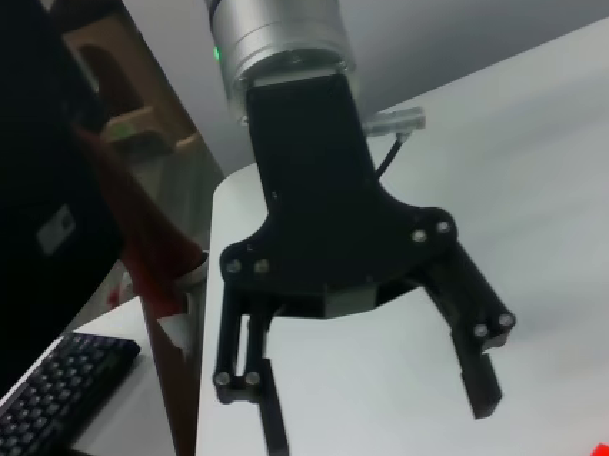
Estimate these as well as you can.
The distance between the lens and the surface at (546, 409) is 433 mm.
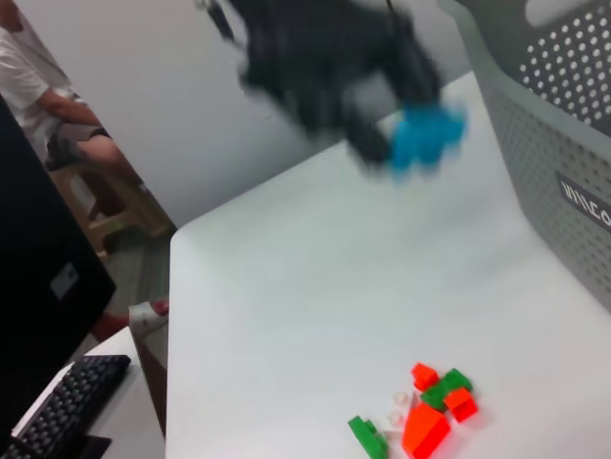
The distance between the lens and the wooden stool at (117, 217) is 2566 mm.
